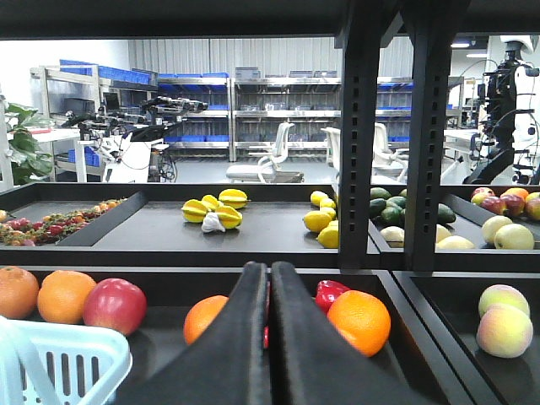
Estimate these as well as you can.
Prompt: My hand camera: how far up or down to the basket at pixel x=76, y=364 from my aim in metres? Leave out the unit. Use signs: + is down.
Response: +0.245

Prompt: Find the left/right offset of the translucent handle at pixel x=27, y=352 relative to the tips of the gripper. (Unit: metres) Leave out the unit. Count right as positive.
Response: -0.214

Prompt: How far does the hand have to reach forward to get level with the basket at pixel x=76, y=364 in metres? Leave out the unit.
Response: 0.232

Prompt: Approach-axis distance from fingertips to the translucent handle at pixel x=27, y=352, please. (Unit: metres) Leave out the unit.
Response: 0.196

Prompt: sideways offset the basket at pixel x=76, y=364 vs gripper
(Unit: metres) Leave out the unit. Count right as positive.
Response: -0.194

